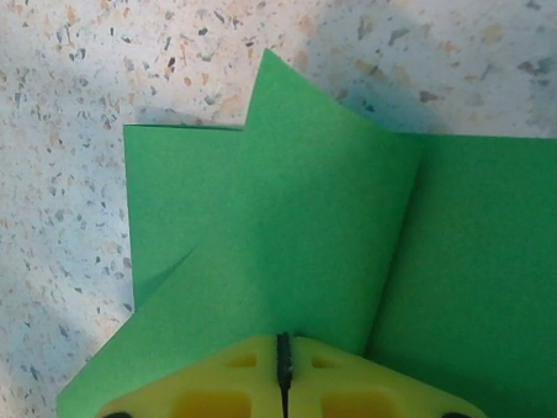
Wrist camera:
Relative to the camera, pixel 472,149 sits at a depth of 0.069 m.
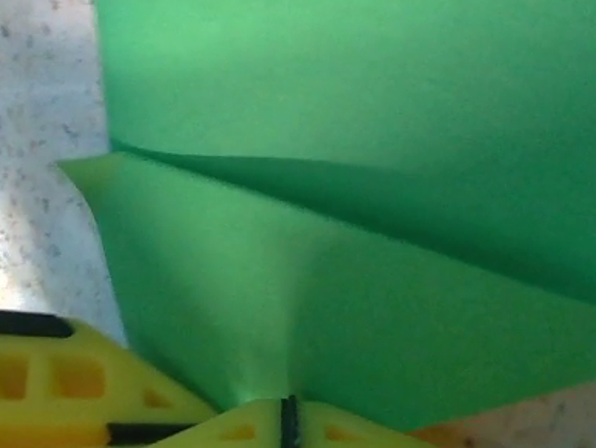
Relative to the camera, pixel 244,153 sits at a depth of 0.093 m.
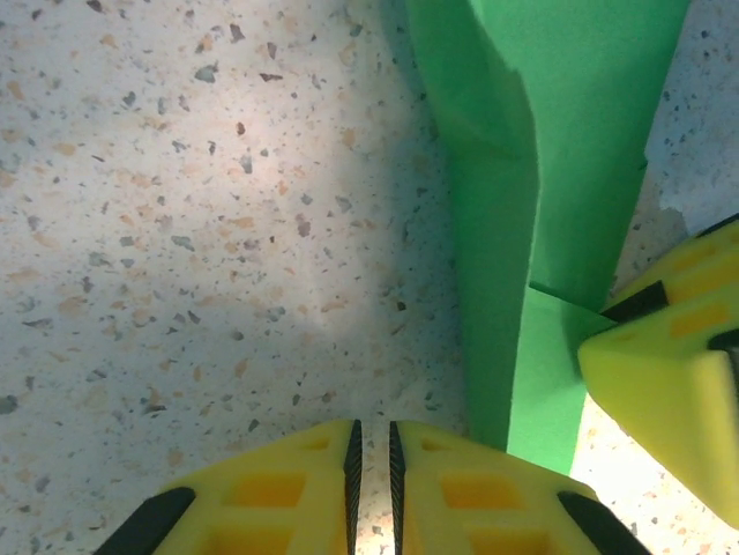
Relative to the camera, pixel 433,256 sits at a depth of 0.101 m.
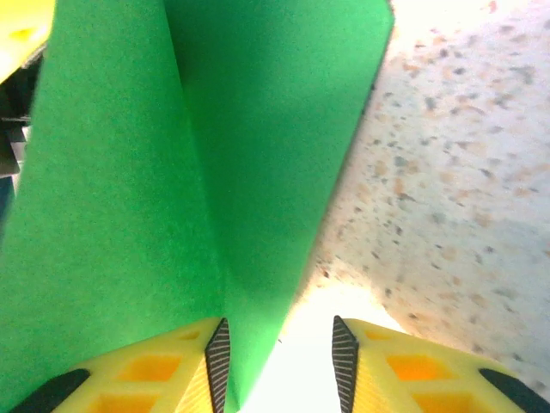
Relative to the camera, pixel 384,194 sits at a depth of 0.094 m.
